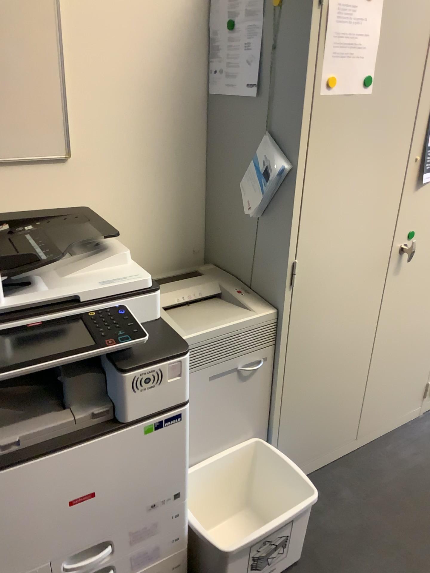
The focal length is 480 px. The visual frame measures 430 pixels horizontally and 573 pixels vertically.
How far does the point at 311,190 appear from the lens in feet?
4.78

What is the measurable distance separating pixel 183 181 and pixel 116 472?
1.06 meters

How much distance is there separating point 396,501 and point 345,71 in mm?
1605

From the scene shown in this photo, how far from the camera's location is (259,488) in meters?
1.77

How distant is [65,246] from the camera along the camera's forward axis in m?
1.27

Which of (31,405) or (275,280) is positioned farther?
(275,280)

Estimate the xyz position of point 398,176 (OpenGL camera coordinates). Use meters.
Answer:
(0.64, 0.36, -1.66)

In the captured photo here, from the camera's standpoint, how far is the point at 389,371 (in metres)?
2.10

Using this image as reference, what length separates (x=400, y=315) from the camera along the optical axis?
1.97 meters

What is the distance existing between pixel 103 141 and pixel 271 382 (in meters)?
1.01

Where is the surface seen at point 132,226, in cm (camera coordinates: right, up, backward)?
(-30, 20, -173)

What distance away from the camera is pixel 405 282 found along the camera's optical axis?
1.89 metres

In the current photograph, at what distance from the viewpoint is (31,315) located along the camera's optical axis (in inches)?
42.8

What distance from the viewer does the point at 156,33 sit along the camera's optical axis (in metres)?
1.54

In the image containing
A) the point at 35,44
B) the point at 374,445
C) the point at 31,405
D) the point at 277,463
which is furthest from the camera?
the point at 374,445

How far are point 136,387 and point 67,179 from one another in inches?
30.8

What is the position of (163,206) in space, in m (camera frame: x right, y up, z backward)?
(-0.19, 0.28, -1.77)

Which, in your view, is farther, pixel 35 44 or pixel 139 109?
pixel 139 109

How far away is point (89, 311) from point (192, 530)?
74cm

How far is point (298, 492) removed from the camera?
161 cm

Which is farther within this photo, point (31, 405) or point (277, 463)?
point (277, 463)

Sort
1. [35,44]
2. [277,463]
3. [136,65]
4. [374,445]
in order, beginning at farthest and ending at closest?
[374,445] → [277,463] → [136,65] → [35,44]

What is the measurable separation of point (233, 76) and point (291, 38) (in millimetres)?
300
